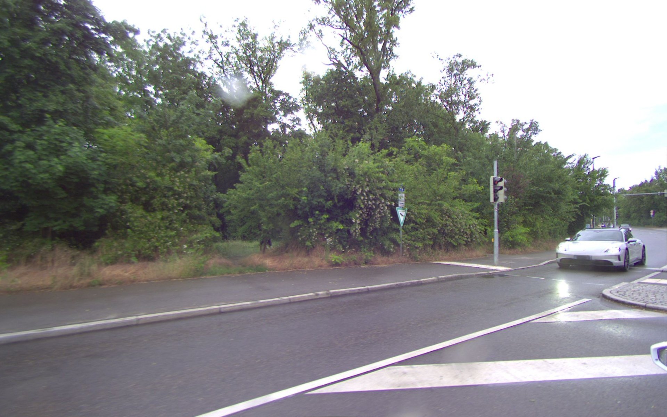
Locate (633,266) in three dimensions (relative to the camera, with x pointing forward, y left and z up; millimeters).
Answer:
(11759, -10216, -1819)

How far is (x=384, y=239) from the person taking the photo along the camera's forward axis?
1330cm

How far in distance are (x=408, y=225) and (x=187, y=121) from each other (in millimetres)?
9083

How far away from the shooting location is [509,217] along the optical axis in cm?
1928

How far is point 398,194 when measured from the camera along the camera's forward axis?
1371cm

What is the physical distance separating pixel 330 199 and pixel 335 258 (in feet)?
7.09

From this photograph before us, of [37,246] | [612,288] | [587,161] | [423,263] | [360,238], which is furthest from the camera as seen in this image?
[587,161]

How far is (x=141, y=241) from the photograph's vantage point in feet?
33.8

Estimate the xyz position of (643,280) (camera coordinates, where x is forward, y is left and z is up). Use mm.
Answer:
(8628, -7762, -1685)

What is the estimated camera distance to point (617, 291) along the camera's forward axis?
684cm

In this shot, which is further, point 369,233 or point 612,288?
point 369,233

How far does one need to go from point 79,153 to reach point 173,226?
3260mm

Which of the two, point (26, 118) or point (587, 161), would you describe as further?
point (587, 161)

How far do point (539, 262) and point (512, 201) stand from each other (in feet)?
21.5

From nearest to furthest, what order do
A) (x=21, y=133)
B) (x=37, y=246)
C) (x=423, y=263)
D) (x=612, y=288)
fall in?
1. (x=612, y=288)
2. (x=21, y=133)
3. (x=37, y=246)
4. (x=423, y=263)

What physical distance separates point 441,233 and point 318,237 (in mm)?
6225

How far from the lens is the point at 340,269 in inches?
477

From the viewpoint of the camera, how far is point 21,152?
822 cm

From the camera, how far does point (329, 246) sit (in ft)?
40.9

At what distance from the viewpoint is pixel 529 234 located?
2128 cm

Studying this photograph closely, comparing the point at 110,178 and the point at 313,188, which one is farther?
the point at 313,188

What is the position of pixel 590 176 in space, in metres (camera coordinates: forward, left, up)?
(31.53, -23.41, 3.11)

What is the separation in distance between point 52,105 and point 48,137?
1.03 meters
